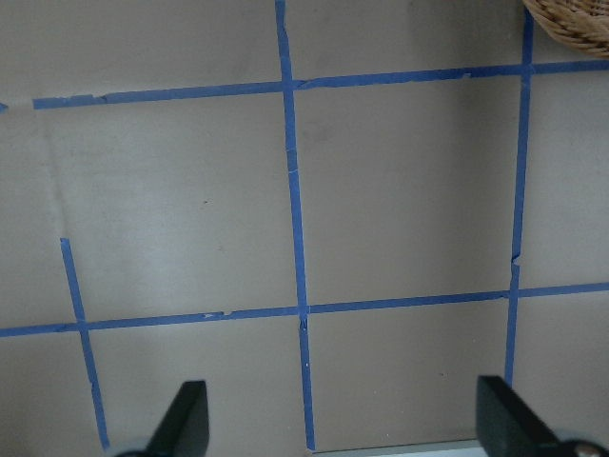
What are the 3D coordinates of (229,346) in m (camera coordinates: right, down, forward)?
(-0.087, 0.134, 0.504)

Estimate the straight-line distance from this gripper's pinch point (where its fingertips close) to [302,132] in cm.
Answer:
32.5

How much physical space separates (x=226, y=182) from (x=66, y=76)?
18.2cm

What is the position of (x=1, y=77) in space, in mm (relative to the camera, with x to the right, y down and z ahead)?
(-294, -146, 424)

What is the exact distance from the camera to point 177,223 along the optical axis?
1.528 ft

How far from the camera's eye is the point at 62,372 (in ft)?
1.662

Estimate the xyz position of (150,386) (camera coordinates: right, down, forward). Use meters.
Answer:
(-0.181, 0.183, 0.515)

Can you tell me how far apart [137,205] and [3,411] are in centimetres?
30.8

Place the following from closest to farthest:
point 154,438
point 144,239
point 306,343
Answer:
1. point 154,438
2. point 144,239
3. point 306,343

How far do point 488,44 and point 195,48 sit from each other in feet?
0.929

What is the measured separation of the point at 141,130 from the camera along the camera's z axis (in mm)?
440

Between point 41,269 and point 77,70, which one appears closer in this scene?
point 77,70

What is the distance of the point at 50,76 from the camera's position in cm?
42.5

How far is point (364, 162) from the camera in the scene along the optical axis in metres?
0.455

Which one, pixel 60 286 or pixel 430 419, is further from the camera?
pixel 430 419

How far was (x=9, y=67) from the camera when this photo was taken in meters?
0.421

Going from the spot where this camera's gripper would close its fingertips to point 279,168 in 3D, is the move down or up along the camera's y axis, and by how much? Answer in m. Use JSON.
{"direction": "up", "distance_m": 0.119}

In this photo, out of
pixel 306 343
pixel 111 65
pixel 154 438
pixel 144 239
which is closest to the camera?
pixel 154 438

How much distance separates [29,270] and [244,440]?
31.3 centimetres

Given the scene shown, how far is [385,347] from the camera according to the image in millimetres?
511

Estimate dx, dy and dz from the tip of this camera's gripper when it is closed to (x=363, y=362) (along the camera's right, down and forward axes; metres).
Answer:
(0.055, 0.098, 0.355)

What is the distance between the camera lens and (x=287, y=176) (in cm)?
45.6

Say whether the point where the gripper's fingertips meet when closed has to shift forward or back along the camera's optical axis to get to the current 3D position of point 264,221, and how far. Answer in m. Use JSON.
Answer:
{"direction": "forward", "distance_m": 0.308}

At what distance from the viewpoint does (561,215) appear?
47.7 centimetres

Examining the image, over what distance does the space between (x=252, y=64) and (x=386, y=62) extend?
0.130 meters

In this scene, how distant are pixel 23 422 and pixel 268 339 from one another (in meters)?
0.313

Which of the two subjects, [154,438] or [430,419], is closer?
[154,438]
